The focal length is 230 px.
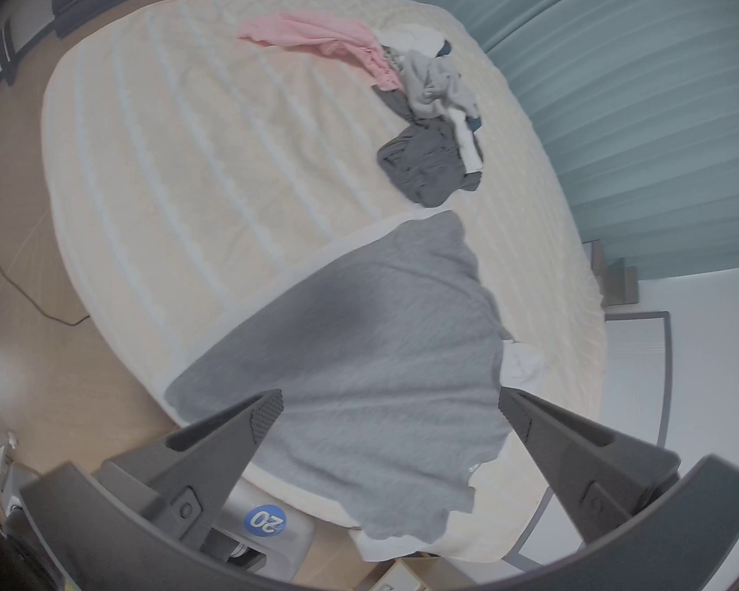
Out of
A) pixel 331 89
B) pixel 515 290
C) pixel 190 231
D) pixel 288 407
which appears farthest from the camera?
pixel 515 290

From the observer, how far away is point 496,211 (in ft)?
1.658

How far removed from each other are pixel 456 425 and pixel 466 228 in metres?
0.384

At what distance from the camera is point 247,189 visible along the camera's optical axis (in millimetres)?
258

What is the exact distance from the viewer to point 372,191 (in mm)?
342

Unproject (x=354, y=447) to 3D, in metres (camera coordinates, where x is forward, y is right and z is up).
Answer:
(0.299, -0.024, -0.215)

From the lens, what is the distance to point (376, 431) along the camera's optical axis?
31.4 centimetres

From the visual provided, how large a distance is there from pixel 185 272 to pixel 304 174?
195 millimetres

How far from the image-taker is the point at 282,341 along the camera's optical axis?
272 mm

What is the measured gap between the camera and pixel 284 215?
28.0cm

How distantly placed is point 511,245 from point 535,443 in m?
0.582

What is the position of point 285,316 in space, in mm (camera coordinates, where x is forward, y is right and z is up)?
(277, -102, -26)

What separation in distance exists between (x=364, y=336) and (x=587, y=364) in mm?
938

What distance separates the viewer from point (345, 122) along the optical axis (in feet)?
1.070

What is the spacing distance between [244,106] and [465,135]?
1.216ft

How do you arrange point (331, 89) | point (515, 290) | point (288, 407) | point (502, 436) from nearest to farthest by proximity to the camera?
1. point (288, 407)
2. point (331, 89)
3. point (502, 436)
4. point (515, 290)

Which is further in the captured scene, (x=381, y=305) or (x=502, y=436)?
(x=502, y=436)

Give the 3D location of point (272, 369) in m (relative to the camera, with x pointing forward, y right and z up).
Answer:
(0.265, -0.117, -0.090)

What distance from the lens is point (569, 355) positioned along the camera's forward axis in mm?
639

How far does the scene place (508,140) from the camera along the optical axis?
1.966ft

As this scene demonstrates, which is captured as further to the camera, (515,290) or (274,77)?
(515,290)

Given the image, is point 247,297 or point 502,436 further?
point 502,436

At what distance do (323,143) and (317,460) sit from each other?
1.494ft
